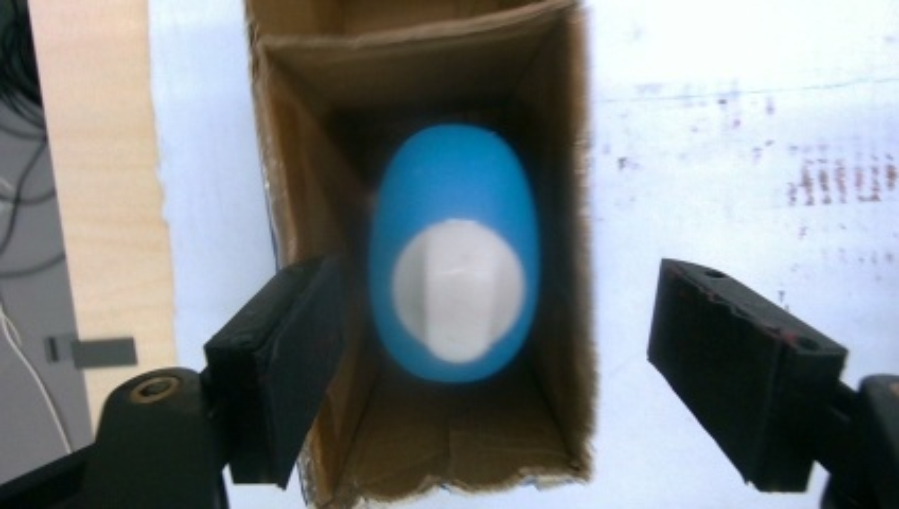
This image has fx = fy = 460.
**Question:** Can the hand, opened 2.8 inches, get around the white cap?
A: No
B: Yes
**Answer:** B: Yes

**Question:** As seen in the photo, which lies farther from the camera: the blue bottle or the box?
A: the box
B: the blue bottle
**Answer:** A: the box

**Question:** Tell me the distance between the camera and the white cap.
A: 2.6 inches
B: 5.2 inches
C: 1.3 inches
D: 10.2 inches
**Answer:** B: 5.2 inches

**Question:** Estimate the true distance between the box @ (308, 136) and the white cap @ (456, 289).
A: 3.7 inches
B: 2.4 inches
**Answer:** A: 3.7 inches

